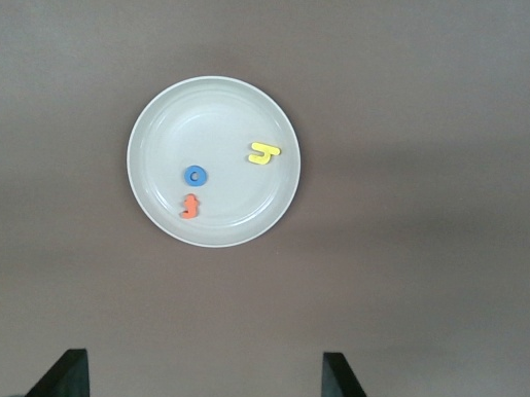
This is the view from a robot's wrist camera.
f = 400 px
- my fingertips and the beige plate at (212,112), less than 45 centimeters apart? (yes/no)
- Yes
